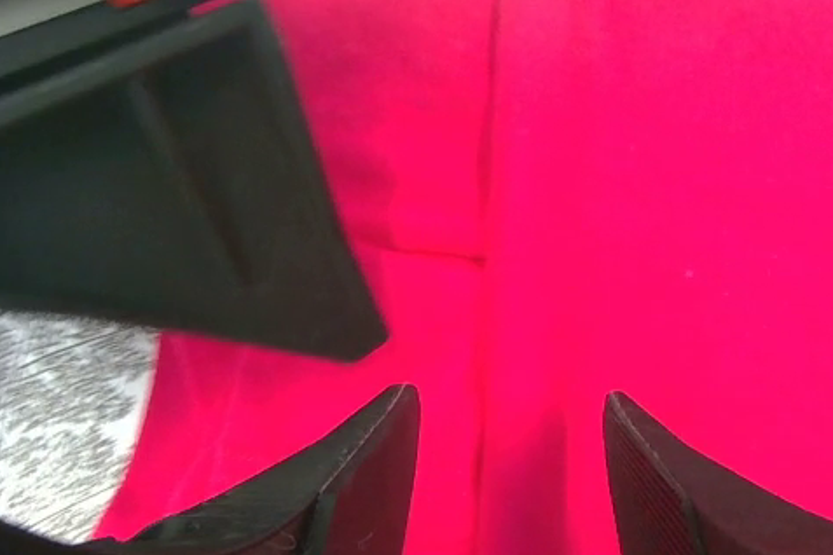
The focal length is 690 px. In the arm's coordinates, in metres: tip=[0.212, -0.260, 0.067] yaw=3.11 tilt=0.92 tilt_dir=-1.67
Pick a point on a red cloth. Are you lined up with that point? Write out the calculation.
Red cloth: at (779, 210)
Going straight down, the gripper lands at: (497, 394)
Offset right in the image ≈ 0.075 m
Offset up in the image ≈ 0.049 m
Image right, in the arm's axes = (cos(yaw), sin(yaw)) = (cos(3.11), sin(3.11)) = (-1.000, 0.032)
Image up, in the arm's axes = (-sin(yaw), cos(yaw)) = (-0.032, -1.000)
Move = offset right × image right + offset up × image up = 0.075 × (-1.000, 0.032) + 0.049 × (-0.032, -1.000) = (-0.077, -0.047) m
Target = tip + move = (0.212, -0.260) + (-0.077, -0.047) = (0.135, -0.307) m
Distance to move = √((-0.077)² + (-0.047)²) = 0.090 m
Lined up (within 0.02 m)? 0.090 ≥ 0.02, so no
